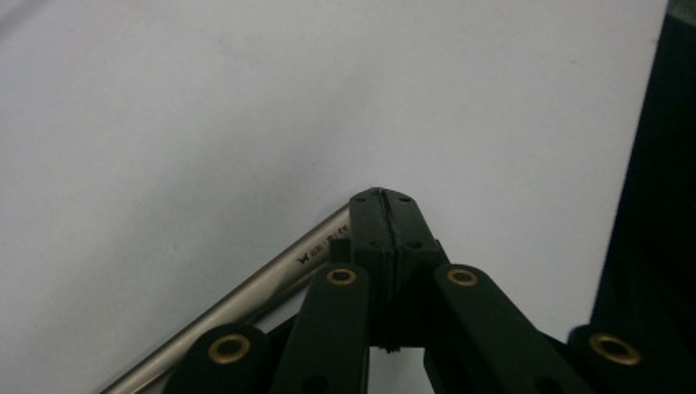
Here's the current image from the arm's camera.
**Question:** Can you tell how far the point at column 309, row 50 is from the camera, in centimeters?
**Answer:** 14.4

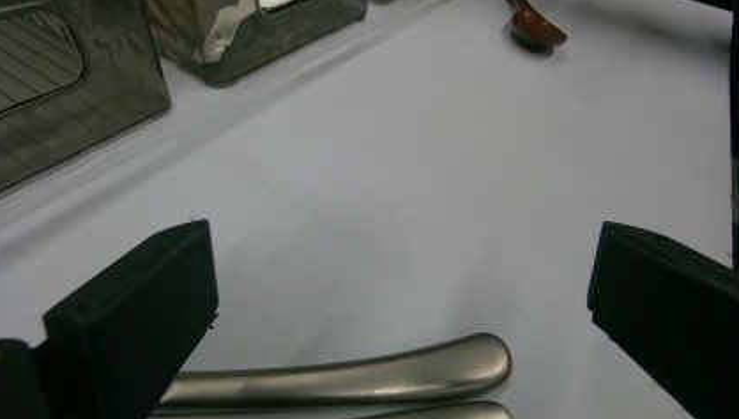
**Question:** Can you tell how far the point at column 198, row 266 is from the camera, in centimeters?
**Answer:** 7.7

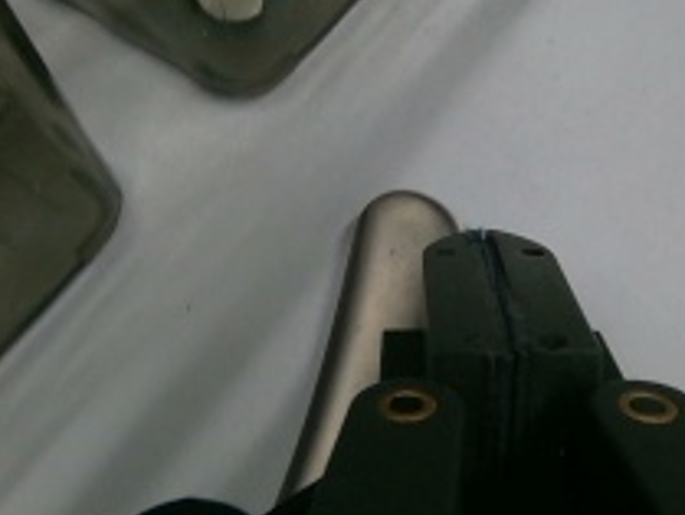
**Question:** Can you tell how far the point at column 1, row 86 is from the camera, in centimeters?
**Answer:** 8.8

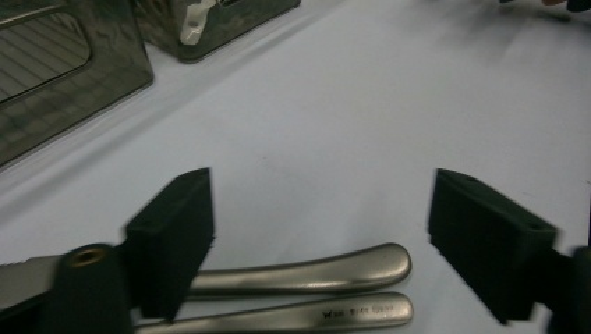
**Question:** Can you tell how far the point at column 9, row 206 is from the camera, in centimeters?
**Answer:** 14.3

